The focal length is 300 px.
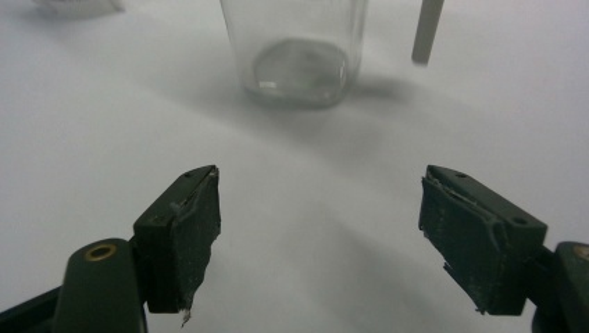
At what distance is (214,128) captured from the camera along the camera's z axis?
0.596 ft

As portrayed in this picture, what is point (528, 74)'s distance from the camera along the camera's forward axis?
7.80 inches

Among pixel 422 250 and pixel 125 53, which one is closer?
pixel 422 250

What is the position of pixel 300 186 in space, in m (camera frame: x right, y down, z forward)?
(0.003, 0.010, 0.155)

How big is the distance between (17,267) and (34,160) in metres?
0.066

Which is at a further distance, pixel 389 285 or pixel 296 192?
pixel 296 192

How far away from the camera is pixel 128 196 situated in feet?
0.510

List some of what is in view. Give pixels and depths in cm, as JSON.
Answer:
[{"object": "jug", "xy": [302, 57], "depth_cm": 22.0}]

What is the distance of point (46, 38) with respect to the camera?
251 millimetres

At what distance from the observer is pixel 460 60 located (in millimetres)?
210

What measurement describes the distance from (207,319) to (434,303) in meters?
0.092

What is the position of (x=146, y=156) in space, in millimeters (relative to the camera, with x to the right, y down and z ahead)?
(-83, -6, 170)

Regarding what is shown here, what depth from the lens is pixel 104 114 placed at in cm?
19.4

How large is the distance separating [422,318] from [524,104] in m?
0.147

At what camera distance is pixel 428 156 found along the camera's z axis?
0.163m

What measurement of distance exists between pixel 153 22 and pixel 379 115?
210 millimetres

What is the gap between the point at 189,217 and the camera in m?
0.074

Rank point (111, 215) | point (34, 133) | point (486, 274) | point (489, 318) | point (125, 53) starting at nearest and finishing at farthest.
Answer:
point (486, 274), point (489, 318), point (111, 215), point (34, 133), point (125, 53)
